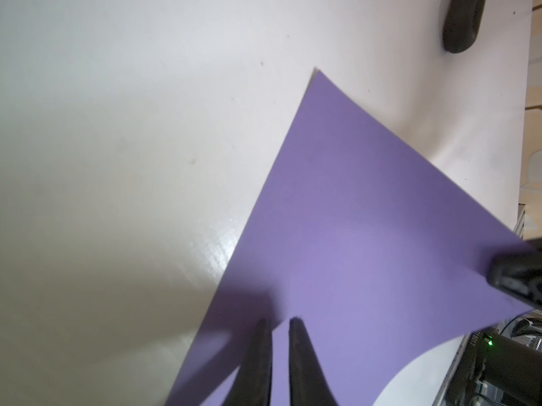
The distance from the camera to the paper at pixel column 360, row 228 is 114mm.
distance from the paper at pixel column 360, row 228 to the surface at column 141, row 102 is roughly 103mm
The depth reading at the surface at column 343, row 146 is 105mm.
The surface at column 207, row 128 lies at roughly 73mm from the camera.
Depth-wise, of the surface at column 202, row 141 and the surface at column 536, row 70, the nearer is the surface at column 202, row 141.
